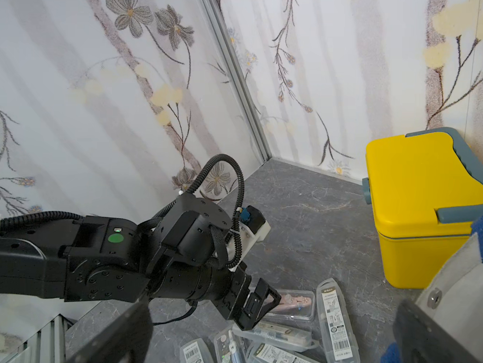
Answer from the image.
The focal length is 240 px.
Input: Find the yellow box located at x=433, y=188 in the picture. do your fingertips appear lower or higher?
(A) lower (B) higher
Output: (A) lower
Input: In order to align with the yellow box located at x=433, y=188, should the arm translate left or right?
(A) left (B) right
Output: (B) right
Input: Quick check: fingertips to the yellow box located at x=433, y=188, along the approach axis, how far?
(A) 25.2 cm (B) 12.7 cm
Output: (A) 25.2 cm
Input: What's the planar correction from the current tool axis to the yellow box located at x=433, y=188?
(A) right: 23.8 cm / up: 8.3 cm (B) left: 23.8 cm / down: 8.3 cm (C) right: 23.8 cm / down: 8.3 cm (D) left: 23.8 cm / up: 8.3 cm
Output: (C) right: 23.8 cm / down: 8.3 cm
